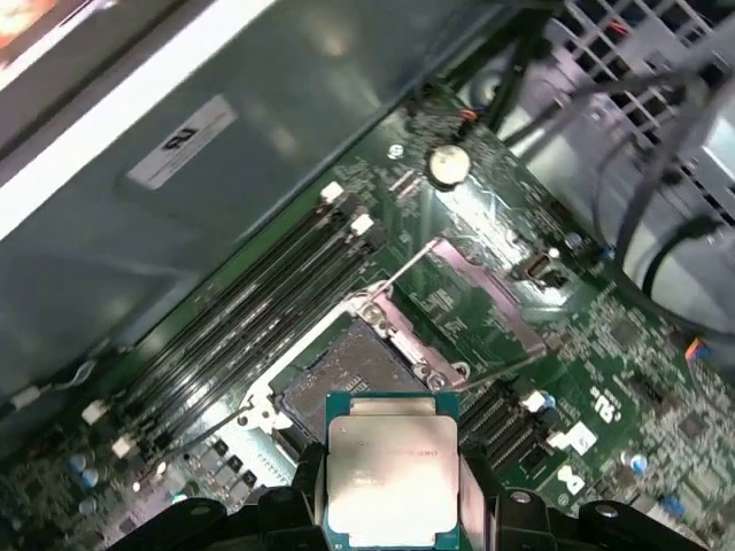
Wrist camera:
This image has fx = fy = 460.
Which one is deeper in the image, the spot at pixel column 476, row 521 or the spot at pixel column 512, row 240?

The farther one is the spot at pixel column 512, row 240.

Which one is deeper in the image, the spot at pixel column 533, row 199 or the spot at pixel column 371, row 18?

The farther one is the spot at pixel column 533, row 199.

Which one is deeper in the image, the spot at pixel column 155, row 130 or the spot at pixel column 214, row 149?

The farther one is the spot at pixel column 214, row 149.

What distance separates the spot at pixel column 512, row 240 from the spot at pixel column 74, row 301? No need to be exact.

It comes to 19 cm.

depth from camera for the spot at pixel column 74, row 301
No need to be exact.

The spot at pixel column 74, row 301 sits about 14 cm away.

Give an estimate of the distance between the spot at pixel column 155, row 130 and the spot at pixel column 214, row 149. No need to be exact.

That's roughly 3 cm.

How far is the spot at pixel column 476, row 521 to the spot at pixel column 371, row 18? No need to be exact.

Best guess: 15 cm.

